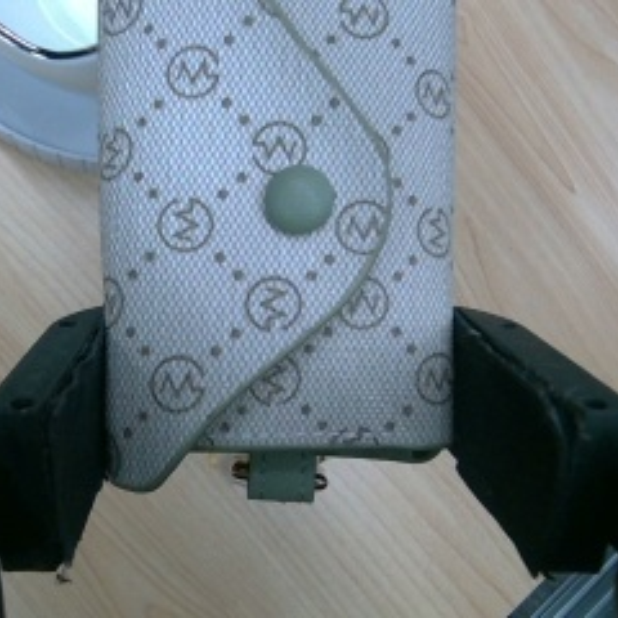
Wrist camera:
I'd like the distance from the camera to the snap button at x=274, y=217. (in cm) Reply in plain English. Measured from the camera, the snap button at x=274, y=217 is 8.3 cm away.
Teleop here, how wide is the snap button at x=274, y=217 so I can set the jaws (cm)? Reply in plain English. The width of the snap button at x=274, y=217 is 1.0 cm.
